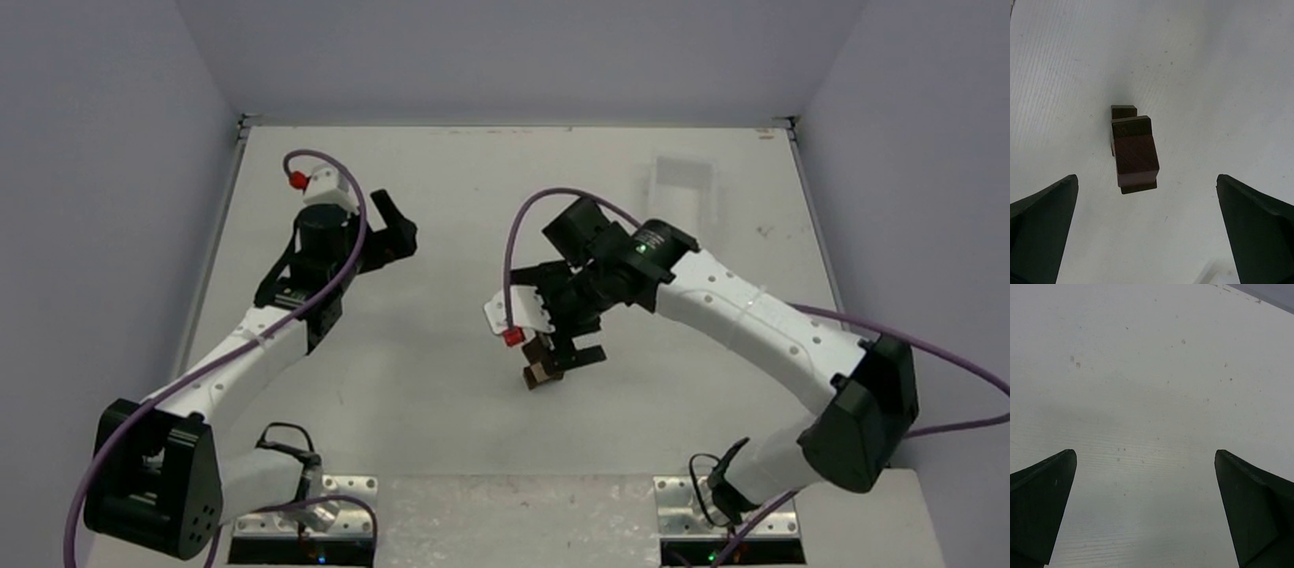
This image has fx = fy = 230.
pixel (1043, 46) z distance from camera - 26.2 cm.
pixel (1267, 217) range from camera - 8.5 cm.
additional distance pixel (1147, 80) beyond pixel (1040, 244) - 20.3 cm.
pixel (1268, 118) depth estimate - 35.2 cm.
